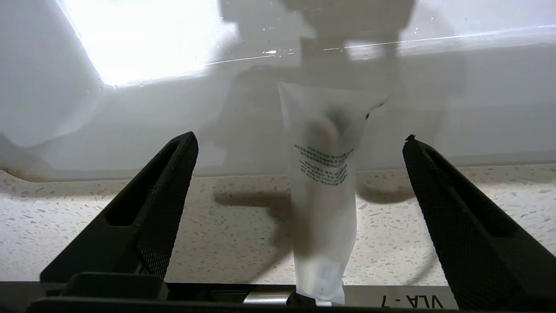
How much farther into the scene does the surface at (x=323, y=110) lie than the surface at (x=472, y=259)? 2.8 centimeters.
The slim whitish packet at (x=323, y=204) or the speckled cream desk at (x=226, y=235), farther from camera? The speckled cream desk.
how far between the slim whitish packet at (x=323, y=204) and the speckled cream desk at (x=226, y=235) 8.8 centimeters.
What depth would a depth sensor at the camera report for the surface at (x=331, y=36)? 21.4 centimeters.
Give me the range from the camera to the surface at (x=370, y=265). 20.7 centimeters.
Say which is nearer to the lens: the surface at (x=109, y=61) or the surface at (x=451, y=88). The surface at (x=451, y=88).
I'd like to know the distance between the surface at (x=323, y=110) and the surface at (x=348, y=23). 13.8 centimeters.
distance from the surface at (x=370, y=265) to the surface at (x=451, y=88)? 13.4 centimeters.
